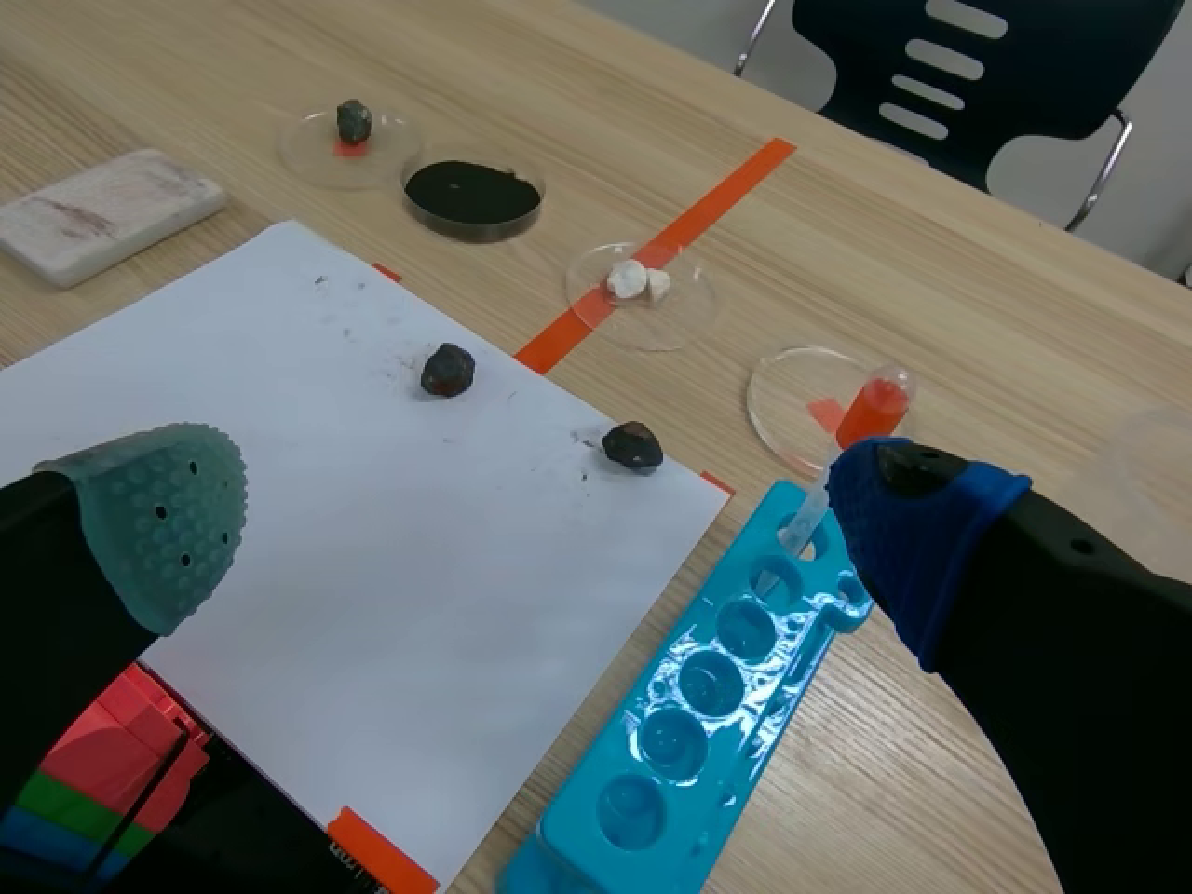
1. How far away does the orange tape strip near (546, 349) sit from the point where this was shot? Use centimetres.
37.7 centimeters.
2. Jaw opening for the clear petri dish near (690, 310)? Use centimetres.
8.8 centimeters.
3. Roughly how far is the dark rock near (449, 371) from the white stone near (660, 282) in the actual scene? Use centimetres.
13.4 centimeters.
